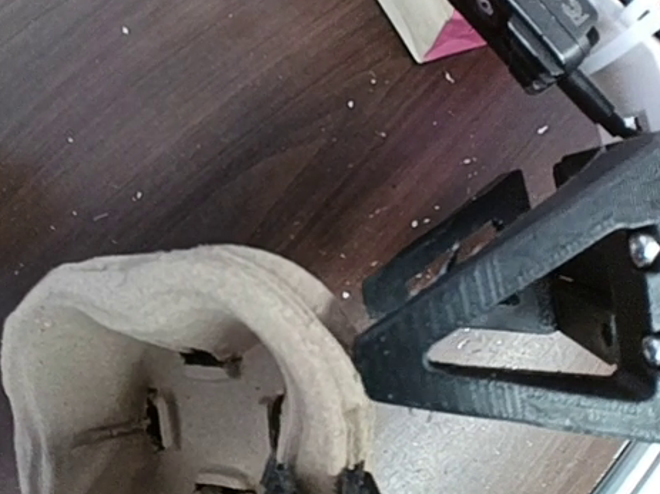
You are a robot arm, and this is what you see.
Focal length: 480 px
Prompt: dist the spot at pixel (637, 47) to the spot at pixel (298, 51)? In centimeters, please.
Response: 20.4

Prompt: depth from camera for the spot at pixel (637, 47)
In centimeters, please.
Response: 10.9

Prompt: What's the distance to the spot at pixel (409, 79) from the camera position? In centimeters, please.
Response: 27.6

